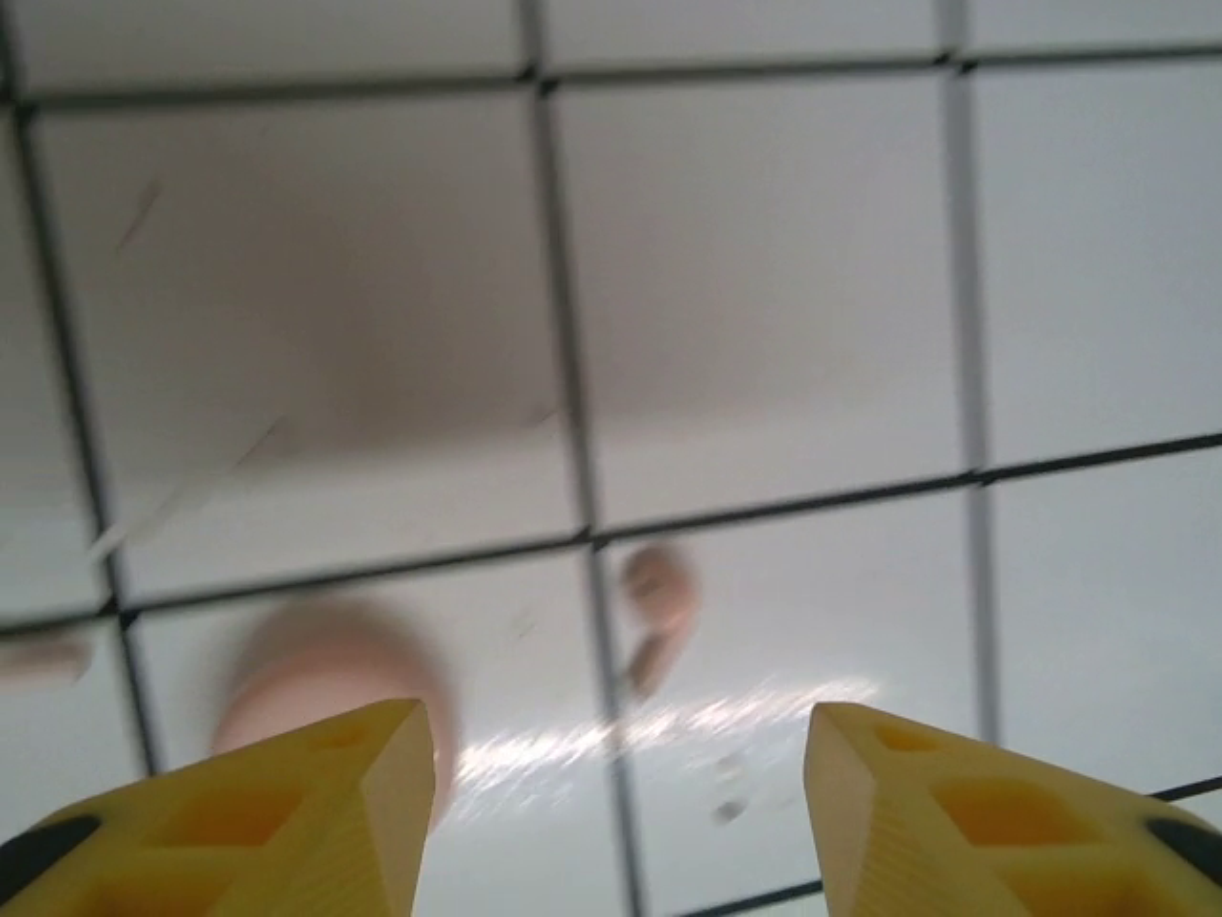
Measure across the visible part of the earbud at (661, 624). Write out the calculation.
Physical span ≈ 3.3 cm
Edges: (658, 543), (664, 680)
Span in the image = √((664 − 658)² + (680 − 543)²) = 137 px
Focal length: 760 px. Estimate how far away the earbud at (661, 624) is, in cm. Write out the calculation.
Distance = focal length × physical span / span in the image = 760 × 3.3 / 137 = 18.3 cm
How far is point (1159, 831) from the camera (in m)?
0.061
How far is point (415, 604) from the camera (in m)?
0.166
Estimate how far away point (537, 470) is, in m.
0.168
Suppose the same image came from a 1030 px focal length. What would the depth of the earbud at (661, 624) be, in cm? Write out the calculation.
Distance = focal length × physical span / span in the image = 1030 × 3.3 / 137 = 24.8 cm
